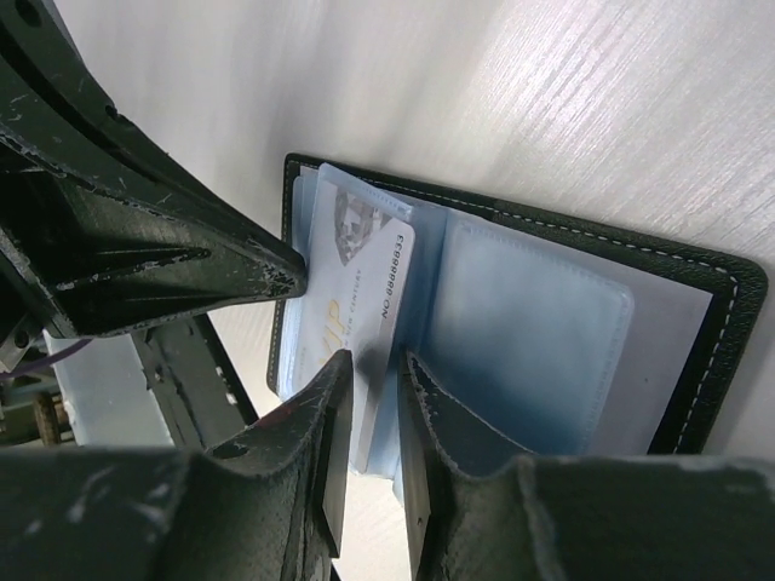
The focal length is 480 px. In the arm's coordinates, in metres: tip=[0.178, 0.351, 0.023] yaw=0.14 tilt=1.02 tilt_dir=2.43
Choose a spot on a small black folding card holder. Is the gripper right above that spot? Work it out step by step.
Small black folding card holder: pixel (733, 327)
Spot straight below the gripper: (375, 358)
Error right in the picture ≈ 0.089 m
Error up in the picture ≈ 0.026 m
Picture right, in the arm's axes = (cos(yaw), sin(yaw)) = (cos(0.14), sin(0.14)) = (0.990, 0.140)
Picture up, in the arm's axes = (-sin(yaw), cos(yaw)) = (-0.140, 0.990)
Move = error right · picture right + error up · picture up = 0.089 · (0.990, 0.140) + 0.026 · (-0.140, 0.990) = (0.084, 0.038) m
Goal = tip + move = (0.178, 0.351) + (0.084, 0.038) = (0.262, 0.389) m
Length of the move = √(0.084² + 0.038²) = 0.092 m
Lined up (within 0.02 m)? 0.092 ≥ 0.02, so no
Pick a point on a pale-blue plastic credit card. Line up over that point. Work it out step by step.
Pale-blue plastic credit card: pixel (363, 272)
Spot straight below the gripper: (375, 358)
Error right in the picture ≈ -0.005 m
Error up in the picture ≈ 0.026 m
Picture right, in the arm's axes = (cos(yaw), sin(yaw)) = (cos(0.14), sin(0.14)) = (0.990, 0.140)
Picture up, in the arm's axes = (-sin(yaw), cos(yaw)) = (-0.140, 0.990)
Move = error right · picture right + error up · picture up = -0.005 · (0.990, 0.140) + 0.026 · (-0.140, 0.990) = (-0.009, 0.025) m
Goal = tip + move = (0.178, 0.351) + (-0.009, 0.025) = (0.169, 0.376) m
Length of the move = √((-0.009)² + 0.025²) = 0.027 m
Already lined up (within 0.02 m)? 0.027 ≥ 0.02, so no
